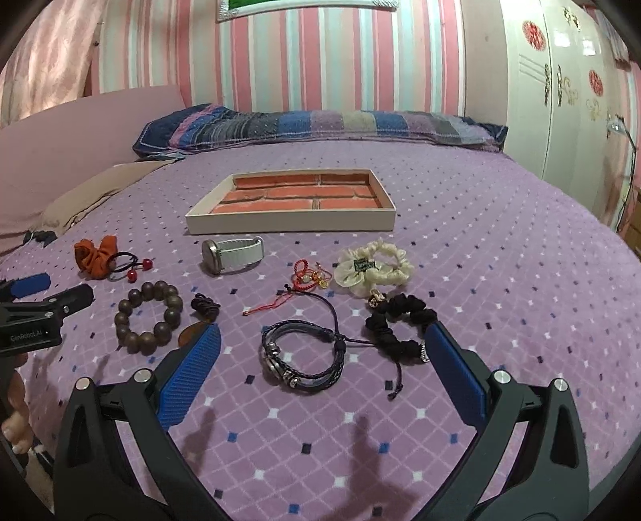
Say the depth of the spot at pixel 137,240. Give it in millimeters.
363 mm.
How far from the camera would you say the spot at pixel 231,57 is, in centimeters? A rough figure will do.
136 cm.
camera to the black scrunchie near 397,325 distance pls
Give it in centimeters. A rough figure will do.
21 cm.
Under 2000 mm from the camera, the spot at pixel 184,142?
Yes.
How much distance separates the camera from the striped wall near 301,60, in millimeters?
1381 mm.
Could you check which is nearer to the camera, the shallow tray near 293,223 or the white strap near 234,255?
The white strap.
